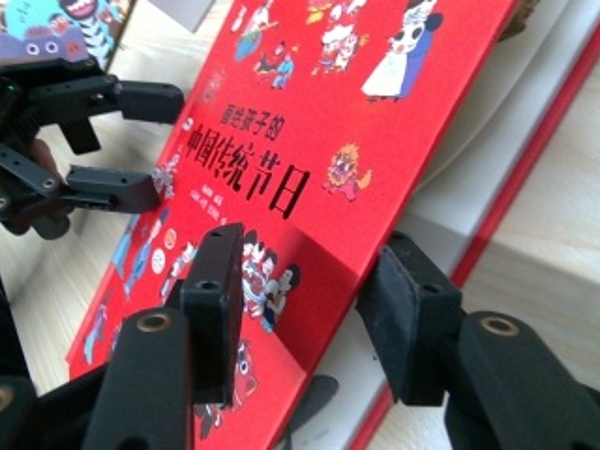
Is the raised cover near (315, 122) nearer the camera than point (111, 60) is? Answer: Yes.
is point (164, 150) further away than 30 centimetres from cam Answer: No.
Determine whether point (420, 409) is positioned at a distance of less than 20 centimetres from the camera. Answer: Yes.
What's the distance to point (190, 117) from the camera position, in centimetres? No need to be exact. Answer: 22 centimetres.
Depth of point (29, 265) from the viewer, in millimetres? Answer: 350 millimetres.
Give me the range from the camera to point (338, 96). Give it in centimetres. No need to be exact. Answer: 11 centimetres.
